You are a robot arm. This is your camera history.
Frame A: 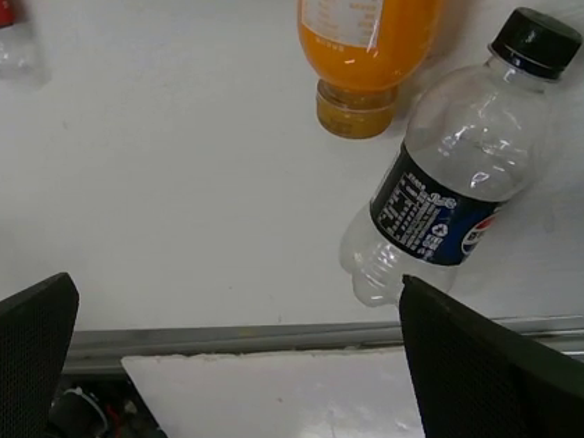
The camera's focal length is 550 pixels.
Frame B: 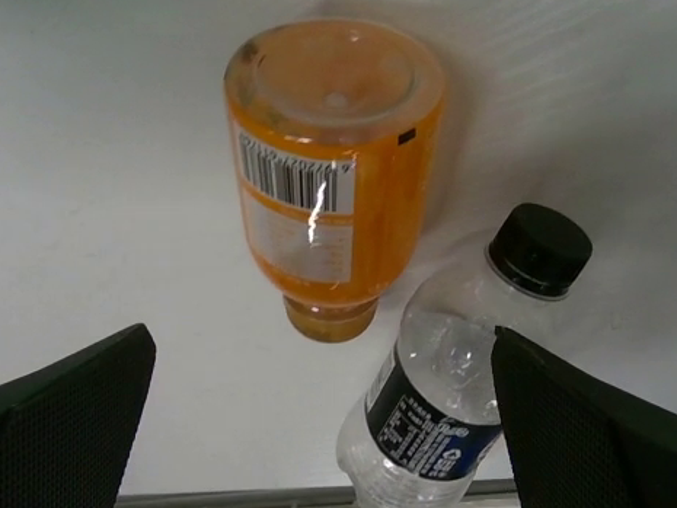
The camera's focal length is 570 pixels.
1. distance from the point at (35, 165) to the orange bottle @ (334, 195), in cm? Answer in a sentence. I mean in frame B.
The estimated distance from the orange bottle @ (334, 195) to the point at (35, 165) is 19.9 cm.
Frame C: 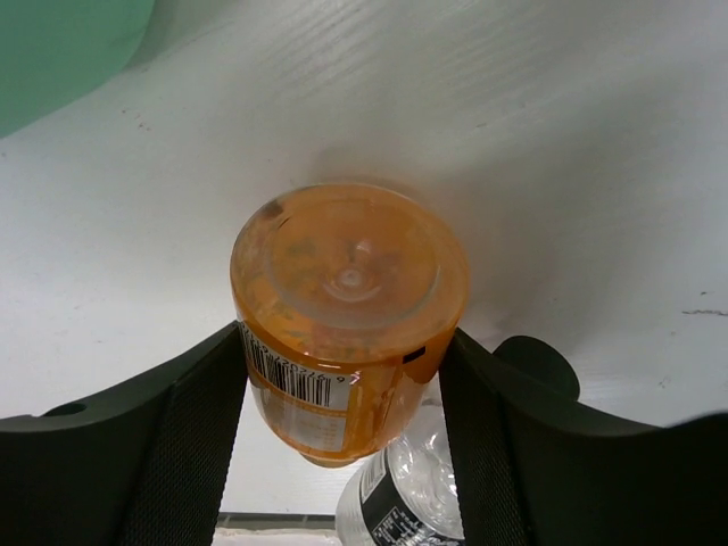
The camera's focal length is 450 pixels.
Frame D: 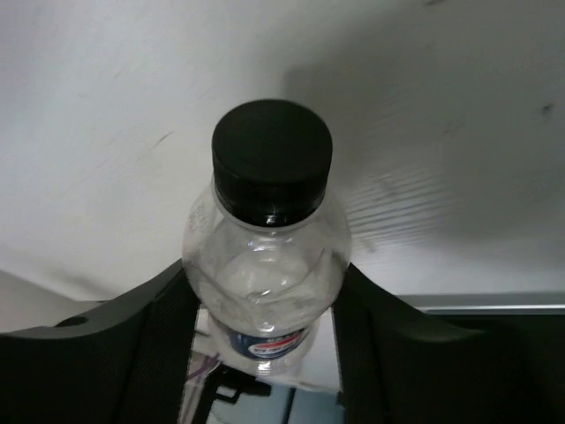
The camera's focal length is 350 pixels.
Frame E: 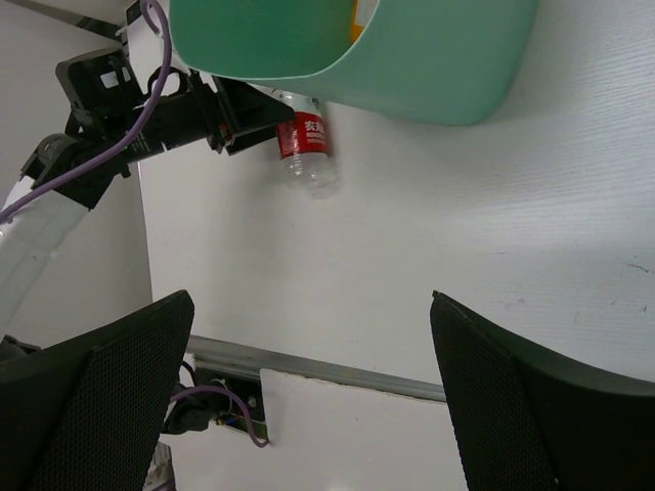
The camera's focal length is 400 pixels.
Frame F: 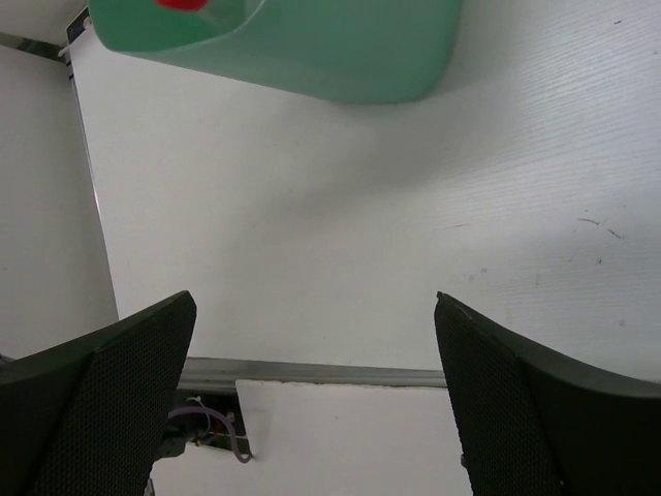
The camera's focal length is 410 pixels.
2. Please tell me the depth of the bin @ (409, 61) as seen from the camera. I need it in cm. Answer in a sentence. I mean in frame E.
Judging by eye, the bin @ (409, 61) is 25.1 cm from the camera.
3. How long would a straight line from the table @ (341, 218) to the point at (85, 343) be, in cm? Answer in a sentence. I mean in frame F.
Measured in 3D, the distance from the table @ (341, 218) to the point at (85, 343) is 41.7 cm.
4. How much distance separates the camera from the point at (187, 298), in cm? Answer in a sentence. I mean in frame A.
Looking through the camera, the point at (187, 298) is about 46.3 cm away.
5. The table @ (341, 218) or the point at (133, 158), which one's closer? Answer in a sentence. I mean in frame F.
In the comparison between the point at (133, 158) and the table @ (341, 218), the closer to the camera is the table @ (341, 218).
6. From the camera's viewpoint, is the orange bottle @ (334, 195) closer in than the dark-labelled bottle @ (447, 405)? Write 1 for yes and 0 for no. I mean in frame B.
1
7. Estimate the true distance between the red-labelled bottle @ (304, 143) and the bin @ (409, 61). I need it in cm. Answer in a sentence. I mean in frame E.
The red-labelled bottle @ (304, 143) and the bin @ (409, 61) sit about 28.0 cm from each other.
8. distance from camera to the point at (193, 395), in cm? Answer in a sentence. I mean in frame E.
Looking through the camera, the point at (193, 395) is about 66.1 cm away.
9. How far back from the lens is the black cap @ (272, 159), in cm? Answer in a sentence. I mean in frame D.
Looking through the camera, the black cap @ (272, 159) is about 7.7 cm away.
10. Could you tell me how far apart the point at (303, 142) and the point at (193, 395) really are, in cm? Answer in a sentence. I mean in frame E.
The distance of the point at (303, 142) from the point at (193, 395) is about 44.8 cm.
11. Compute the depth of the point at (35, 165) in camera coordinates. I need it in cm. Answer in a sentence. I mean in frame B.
Measured from the camera, the point at (35, 165) is 28.5 cm away.
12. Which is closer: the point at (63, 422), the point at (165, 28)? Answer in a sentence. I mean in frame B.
Between the point at (63, 422) and the point at (165, 28), the one closer to the camera is the point at (63, 422).
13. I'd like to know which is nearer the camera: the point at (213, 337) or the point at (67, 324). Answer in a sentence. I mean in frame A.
Looking at the point at (213, 337) and the point at (67, 324), what sits nearer the lens is the point at (67, 324).
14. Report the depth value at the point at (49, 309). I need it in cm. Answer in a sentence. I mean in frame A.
The photo places the point at (49, 309) at a depth of 12.8 cm.
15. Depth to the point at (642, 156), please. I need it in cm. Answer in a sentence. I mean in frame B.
The range from the camera to the point at (642, 156) is 19.0 cm.
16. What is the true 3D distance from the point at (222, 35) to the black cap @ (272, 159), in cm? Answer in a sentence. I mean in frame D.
Taking depth into account, the point at (222, 35) and the black cap @ (272, 159) are 3.9 cm apart.
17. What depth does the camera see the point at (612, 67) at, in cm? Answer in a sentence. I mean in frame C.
The photo places the point at (612, 67) at a depth of 10.9 cm.
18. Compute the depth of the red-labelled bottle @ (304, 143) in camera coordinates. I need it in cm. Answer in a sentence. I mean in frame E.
The camera is separated from the red-labelled bottle @ (304, 143) by 51.7 cm.
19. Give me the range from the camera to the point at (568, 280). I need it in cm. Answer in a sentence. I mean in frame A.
The distance between the camera and the point at (568, 280) comes out to 29.3 cm.
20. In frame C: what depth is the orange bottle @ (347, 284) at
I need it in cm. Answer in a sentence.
The orange bottle @ (347, 284) appears at a camera distance of 12.0 cm.
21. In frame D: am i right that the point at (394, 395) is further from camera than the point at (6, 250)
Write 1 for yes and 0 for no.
0
